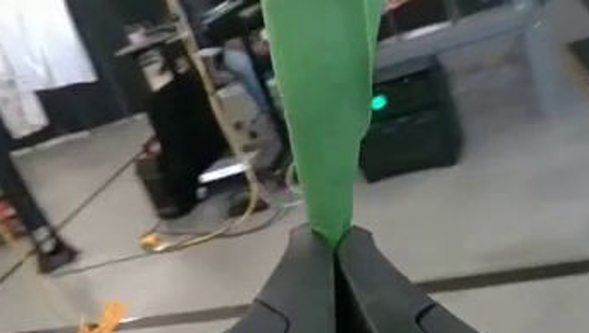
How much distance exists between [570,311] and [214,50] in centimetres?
207.3

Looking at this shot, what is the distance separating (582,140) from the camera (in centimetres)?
234.0

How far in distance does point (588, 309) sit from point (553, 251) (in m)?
0.291

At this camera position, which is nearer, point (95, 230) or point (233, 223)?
point (233, 223)

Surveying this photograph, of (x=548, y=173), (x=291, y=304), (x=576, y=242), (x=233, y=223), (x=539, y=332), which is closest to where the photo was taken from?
(x=291, y=304)

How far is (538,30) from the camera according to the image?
2.610 meters

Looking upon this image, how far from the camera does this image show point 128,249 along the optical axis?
2828 millimetres

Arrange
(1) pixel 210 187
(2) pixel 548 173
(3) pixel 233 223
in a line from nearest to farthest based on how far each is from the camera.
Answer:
(2) pixel 548 173 → (3) pixel 233 223 → (1) pixel 210 187

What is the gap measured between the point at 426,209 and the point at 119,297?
137.6 cm

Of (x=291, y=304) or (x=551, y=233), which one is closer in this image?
(x=291, y=304)

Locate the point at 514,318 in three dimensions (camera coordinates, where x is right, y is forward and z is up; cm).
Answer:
(62.8, 161.1, -43.5)

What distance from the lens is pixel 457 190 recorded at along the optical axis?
2344 millimetres

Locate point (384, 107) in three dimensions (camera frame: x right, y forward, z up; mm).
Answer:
(409, 2549, 267)

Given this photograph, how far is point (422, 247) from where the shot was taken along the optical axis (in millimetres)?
2072

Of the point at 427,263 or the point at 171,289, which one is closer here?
the point at 427,263

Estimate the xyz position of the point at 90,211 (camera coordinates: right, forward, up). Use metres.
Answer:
(-1.312, 3.518, -0.287)

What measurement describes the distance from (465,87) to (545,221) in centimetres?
127.3

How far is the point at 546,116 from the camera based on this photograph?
2.642 meters

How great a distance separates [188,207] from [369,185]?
0.985 metres

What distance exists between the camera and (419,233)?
216.1 centimetres

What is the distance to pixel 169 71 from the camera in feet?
9.694

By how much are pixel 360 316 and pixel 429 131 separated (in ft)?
8.211

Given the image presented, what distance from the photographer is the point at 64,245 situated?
117.18 inches
